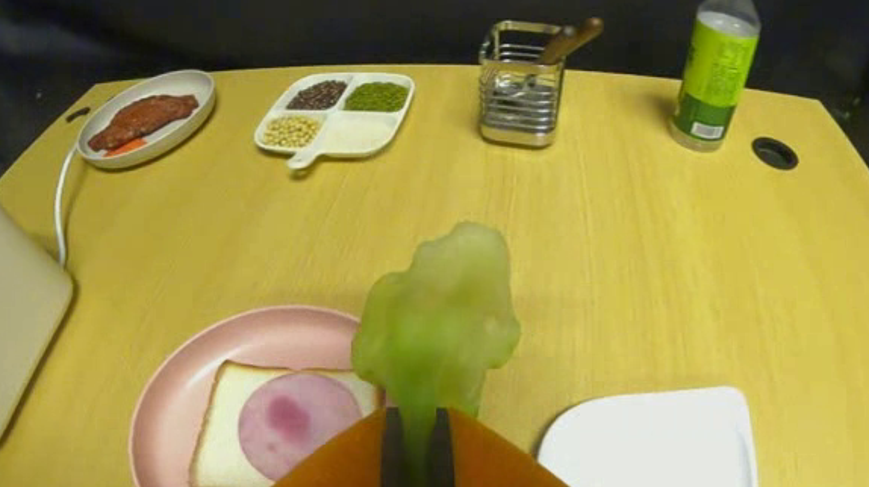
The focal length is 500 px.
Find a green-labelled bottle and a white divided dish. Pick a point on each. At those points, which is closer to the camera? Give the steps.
Green-labelled bottle: pixel (715, 62), depth ≈ 38.3 cm
White divided dish: pixel (336, 114), depth ≈ 54.8 cm
Comparison: 38.3 < 54.8
Closer: green-labelled bottle
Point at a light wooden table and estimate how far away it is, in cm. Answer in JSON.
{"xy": [651, 262], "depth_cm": 36.7}
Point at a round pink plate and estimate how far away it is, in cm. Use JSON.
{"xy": [168, 398], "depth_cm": 28.9}
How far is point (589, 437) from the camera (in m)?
0.26
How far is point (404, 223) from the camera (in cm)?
42.8
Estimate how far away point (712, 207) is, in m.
0.41
